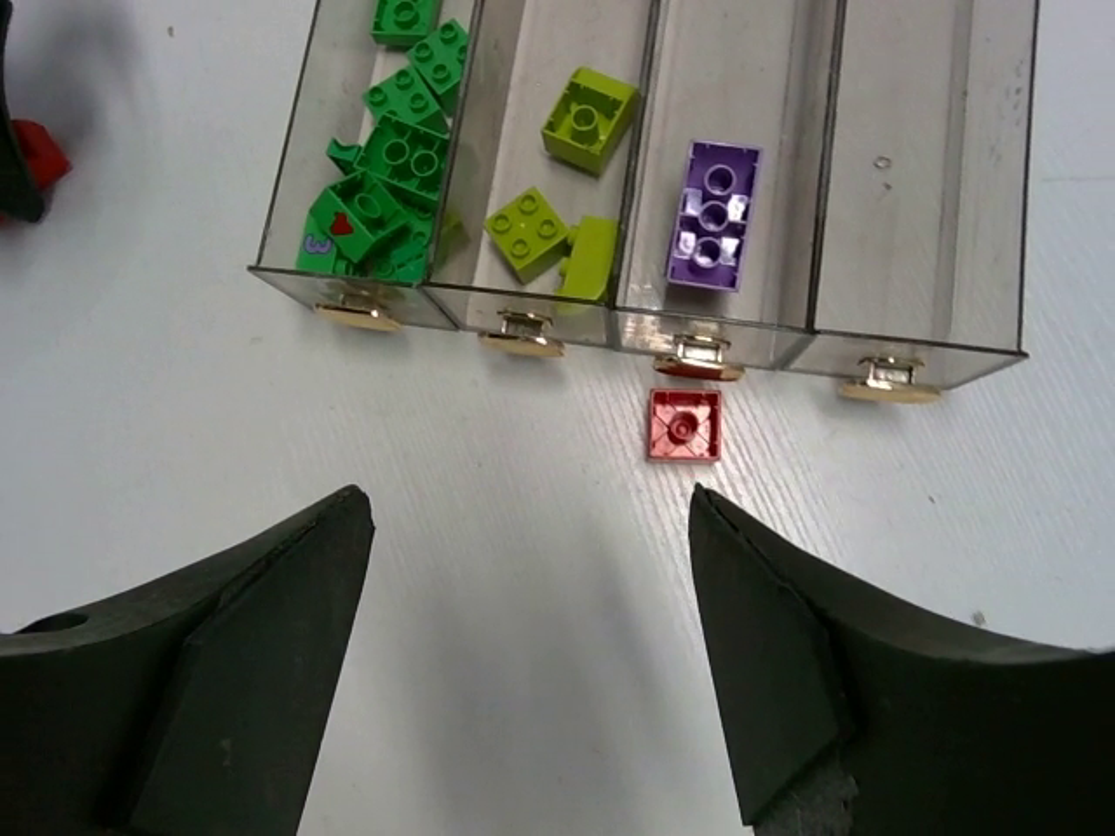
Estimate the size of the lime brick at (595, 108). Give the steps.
Physical span ≈ 4.5 cm
Endpoints: (566, 161), (612, 79)
Span in pixels = sqrt((612 - 566)^2 + (161 - 79)^2) = 94 px
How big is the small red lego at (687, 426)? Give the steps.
Physical span ≈ 3.2 cm
Endpoints: (648, 426), (720, 426)
Span in pixels = 720 - 648 = 72 px
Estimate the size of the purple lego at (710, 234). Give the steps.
Physical span ≈ 6.2 cm
Endpoints: (702, 287), (725, 144)
Span in pixels = sqrt((725 - 702)^2 + (287 - 144)^2) = 145 px
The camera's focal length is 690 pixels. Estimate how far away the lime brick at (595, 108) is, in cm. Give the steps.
Distance = focal length * physical span / span in pixels = 690 * 4.5 / 94 = 33.0 cm
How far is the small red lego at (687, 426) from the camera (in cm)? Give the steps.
Distance = focal length * physical span / span in pixels = 690 * 3.2 / 72 = 30.7 cm
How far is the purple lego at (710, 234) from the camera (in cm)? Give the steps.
Distance = focal length * physical span / span in pixels = 690 * 6.2 / 145 = 29.5 cm
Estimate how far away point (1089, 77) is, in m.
0.332
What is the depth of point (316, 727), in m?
0.120
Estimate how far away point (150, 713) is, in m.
0.071
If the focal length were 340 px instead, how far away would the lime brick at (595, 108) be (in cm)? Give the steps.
Distance = focal length * physical span / span in pixels = 340 * 4.5 / 94 = 16.3 cm
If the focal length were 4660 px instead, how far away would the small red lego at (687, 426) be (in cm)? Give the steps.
Distance = focal length * physical span / span in pixels = 4660 * 3.2 / 72 = 207.1 cm
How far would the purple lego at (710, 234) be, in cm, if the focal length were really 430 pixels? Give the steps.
Distance = focal length * physical span / span in pixels = 430 * 6.2 / 145 = 18.4 cm
